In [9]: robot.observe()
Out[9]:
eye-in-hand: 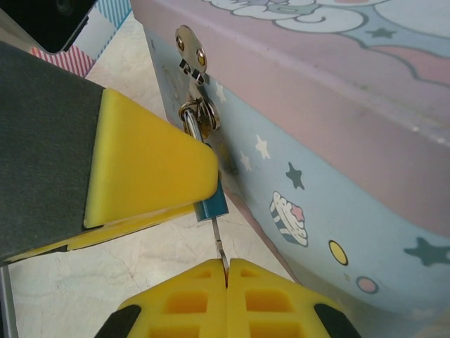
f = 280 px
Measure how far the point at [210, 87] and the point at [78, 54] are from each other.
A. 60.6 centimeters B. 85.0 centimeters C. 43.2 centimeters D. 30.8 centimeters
A
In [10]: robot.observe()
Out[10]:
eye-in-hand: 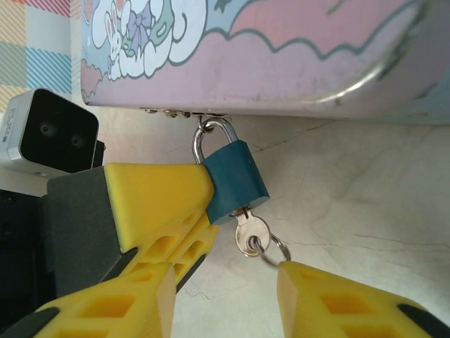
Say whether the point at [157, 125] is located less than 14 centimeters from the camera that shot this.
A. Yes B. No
B
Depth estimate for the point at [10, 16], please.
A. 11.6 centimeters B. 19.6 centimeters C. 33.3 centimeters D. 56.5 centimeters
D
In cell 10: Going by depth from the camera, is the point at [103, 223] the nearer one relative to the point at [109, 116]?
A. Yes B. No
A
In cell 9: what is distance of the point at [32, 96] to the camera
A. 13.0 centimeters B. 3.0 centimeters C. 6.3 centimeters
C
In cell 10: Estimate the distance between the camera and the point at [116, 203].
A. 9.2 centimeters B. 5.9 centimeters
A
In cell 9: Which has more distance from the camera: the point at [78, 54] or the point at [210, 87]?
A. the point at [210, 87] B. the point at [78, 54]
B
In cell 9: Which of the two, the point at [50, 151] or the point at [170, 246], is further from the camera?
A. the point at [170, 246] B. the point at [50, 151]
A
